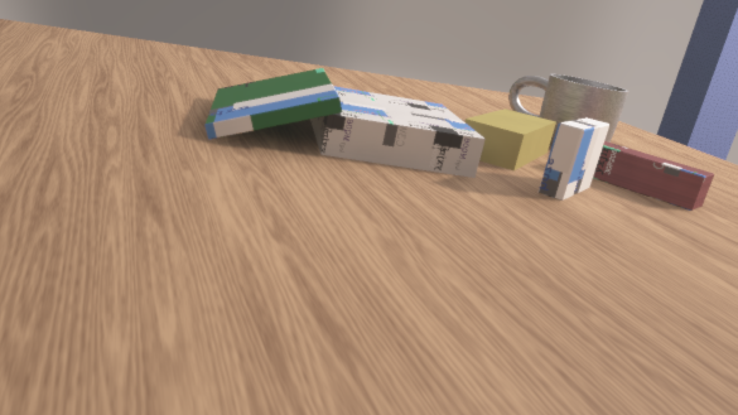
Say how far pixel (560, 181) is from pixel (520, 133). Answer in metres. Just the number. 0.07
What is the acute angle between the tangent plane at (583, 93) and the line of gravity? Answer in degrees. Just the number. 0
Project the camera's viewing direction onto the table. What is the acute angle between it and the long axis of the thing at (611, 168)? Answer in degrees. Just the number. 53
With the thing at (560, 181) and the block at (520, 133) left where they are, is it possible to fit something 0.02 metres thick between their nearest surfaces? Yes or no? Yes
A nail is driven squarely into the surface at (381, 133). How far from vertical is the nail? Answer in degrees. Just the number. 90
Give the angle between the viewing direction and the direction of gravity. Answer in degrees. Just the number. 72
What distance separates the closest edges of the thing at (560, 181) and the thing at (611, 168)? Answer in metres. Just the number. 0.04
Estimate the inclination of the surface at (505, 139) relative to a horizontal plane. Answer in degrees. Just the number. 90
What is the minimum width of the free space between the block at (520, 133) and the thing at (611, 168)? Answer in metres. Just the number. 0.03
